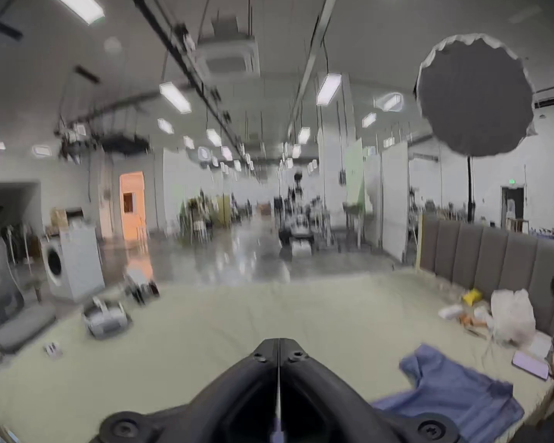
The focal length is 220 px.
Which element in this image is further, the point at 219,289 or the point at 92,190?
the point at 92,190

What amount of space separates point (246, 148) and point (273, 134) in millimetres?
1153

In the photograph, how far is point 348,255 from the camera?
11.650 ft

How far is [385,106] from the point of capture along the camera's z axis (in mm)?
6793

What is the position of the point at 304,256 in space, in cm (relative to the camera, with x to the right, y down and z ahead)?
(46.5, 59.5, 364.6)

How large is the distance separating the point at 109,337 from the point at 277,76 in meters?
7.38

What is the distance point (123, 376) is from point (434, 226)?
1612 mm

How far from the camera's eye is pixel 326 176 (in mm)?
6206

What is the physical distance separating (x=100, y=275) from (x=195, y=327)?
2.40 meters

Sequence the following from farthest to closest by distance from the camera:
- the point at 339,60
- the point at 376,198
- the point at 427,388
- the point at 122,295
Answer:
the point at 339,60, the point at 376,198, the point at 122,295, the point at 427,388

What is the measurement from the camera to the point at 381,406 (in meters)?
0.32

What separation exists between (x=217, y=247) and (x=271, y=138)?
5.13 m

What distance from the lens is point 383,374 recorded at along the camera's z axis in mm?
433

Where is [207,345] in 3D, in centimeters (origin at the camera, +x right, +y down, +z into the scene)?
(-22.5, 39.5, 60.3)

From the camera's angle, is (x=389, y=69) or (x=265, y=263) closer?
(x=265, y=263)

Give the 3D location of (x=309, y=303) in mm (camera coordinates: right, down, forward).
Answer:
(145, 357, 907)

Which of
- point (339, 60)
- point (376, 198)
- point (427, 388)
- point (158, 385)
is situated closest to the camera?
point (427, 388)

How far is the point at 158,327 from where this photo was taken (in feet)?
2.26

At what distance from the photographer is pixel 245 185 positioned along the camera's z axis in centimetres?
803.1

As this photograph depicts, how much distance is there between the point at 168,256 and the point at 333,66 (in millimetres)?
6751

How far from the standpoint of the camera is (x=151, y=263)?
3.59 metres

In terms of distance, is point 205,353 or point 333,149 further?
point 333,149

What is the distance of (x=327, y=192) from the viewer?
616.1 centimetres
